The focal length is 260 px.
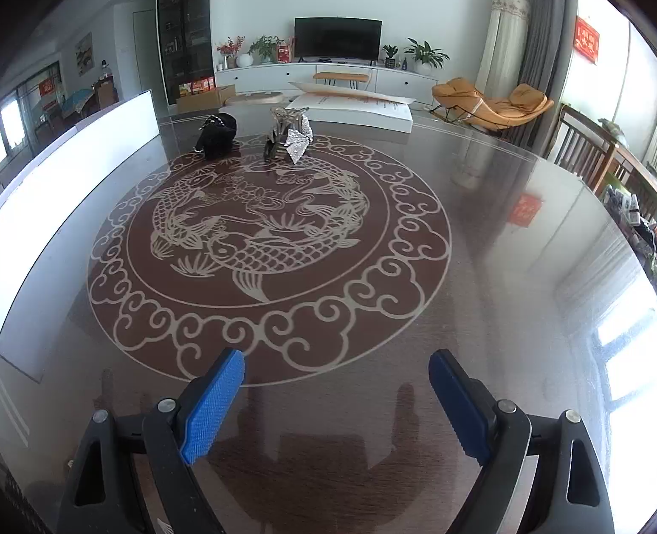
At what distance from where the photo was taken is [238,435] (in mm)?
107

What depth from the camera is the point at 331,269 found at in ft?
0.582

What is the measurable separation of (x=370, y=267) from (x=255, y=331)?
0.088m

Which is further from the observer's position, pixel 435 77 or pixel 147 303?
pixel 435 77

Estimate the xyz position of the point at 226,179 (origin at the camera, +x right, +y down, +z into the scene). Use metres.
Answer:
(-0.109, -0.094, 0.255)

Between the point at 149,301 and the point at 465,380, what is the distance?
195mm

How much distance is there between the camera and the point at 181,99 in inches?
86.01

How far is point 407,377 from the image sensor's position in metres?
0.130

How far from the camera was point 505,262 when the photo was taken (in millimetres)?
190

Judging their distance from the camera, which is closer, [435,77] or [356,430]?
[356,430]

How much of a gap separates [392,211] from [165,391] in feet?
0.718

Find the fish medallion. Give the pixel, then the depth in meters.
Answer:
(266, 239), 0.195 meters

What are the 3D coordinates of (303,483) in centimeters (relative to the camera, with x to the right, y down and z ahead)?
(-1.3, 10.2, 9.2)

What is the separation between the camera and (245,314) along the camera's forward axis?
153 mm

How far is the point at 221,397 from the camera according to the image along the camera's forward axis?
0.280 feet

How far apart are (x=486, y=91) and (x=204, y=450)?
9.650 feet

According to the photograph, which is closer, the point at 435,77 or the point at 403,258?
the point at 403,258

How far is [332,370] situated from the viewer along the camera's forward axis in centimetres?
13.2
